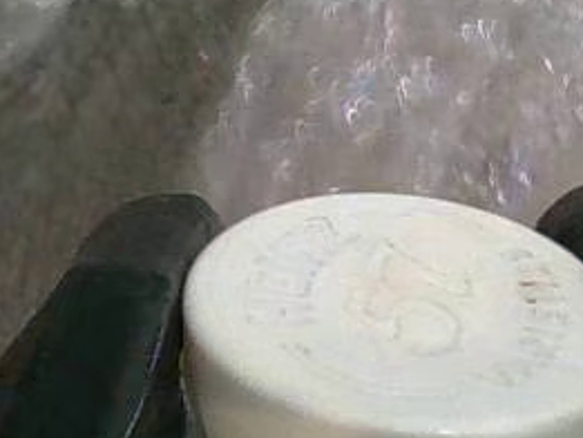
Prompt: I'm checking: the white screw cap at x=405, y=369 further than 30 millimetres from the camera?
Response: Yes

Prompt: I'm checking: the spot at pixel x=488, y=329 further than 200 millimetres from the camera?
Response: No

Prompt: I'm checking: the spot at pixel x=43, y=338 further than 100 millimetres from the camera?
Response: No

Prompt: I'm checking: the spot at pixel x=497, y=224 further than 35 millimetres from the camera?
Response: Yes

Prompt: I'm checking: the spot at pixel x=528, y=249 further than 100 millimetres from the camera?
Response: No

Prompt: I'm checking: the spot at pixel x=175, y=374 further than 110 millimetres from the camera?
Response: No

